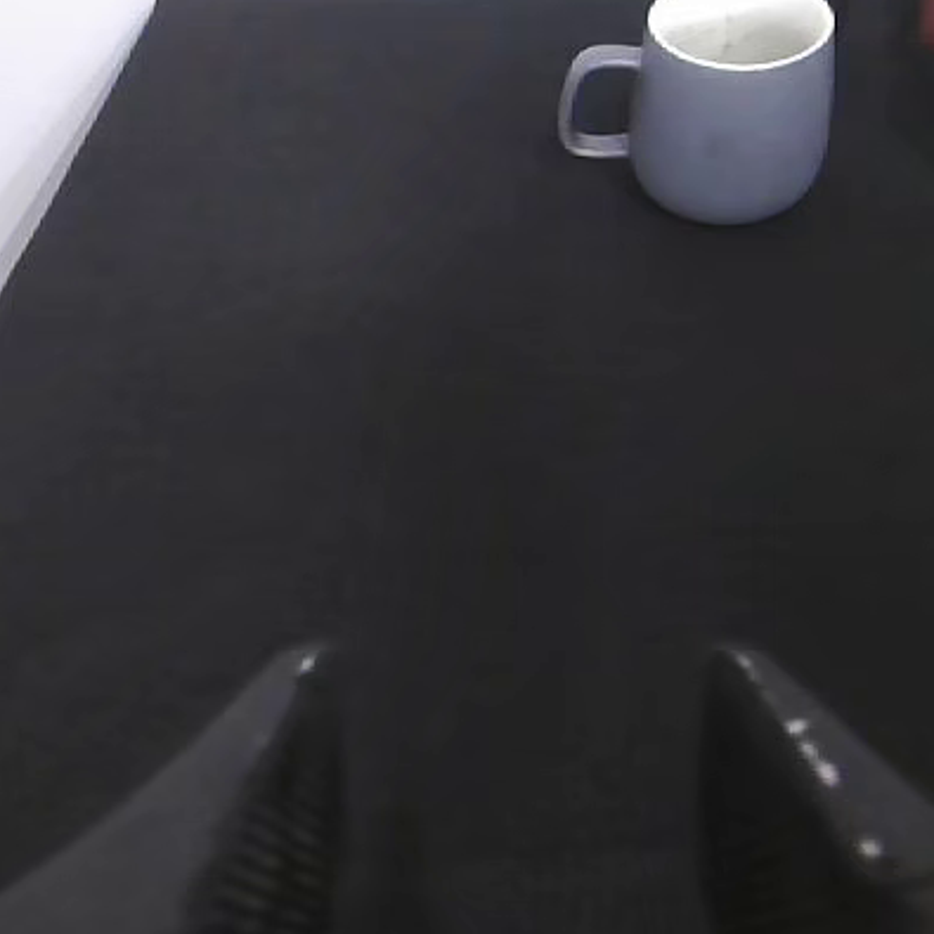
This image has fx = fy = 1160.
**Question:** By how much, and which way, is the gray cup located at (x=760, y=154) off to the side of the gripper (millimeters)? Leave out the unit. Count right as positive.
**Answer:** +109

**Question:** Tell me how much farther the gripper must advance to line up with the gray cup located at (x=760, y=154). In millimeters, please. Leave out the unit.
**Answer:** 406

